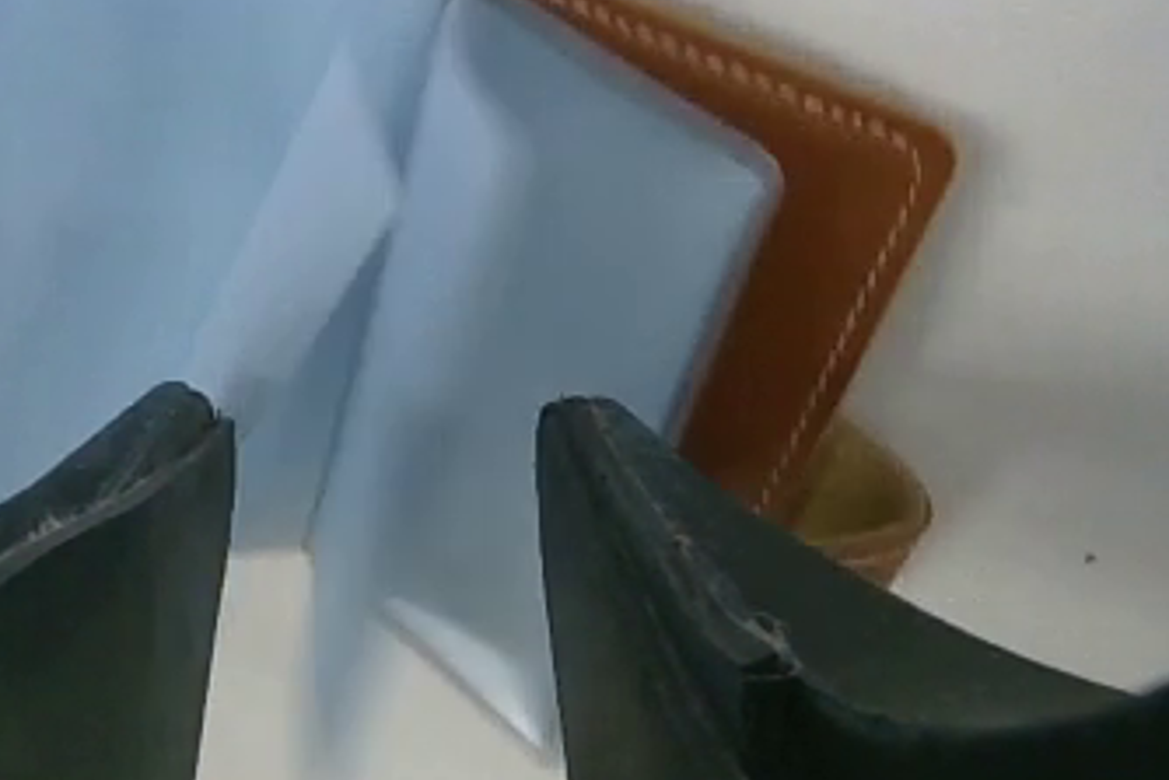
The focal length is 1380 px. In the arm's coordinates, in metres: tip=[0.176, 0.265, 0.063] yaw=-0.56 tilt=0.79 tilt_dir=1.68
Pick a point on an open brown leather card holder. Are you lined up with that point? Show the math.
Open brown leather card holder: pixel (138, 127)
Going straight down, the gripper lands at: (438, 392)
Offset right in the image ≈ -0.038 m
Offset up in the image ≈ 0.028 m
Image right, in the arm's axes = (cos(yaw), sin(yaw)) = (cos(-0.56), sin(-0.56)) = (0.847, -0.531)
Image up, in the arm's axes = (-sin(yaw), cos(yaw)) = (0.531, 0.847)
Move = offset right × image right + offset up × image up = -0.038 × (0.847, -0.531) + 0.028 × (0.531, 0.847) = (-0.017, 0.044) m
Goal = tip + move = (0.176, 0.265) + (-0.017, 0.044) = (0.159, 0.309) m
Length of the move = √((-0.017)² + 0.044²) = 0.047 m
Lined up (within 0.02 m)? 0.047 ≥ 0.02, so no
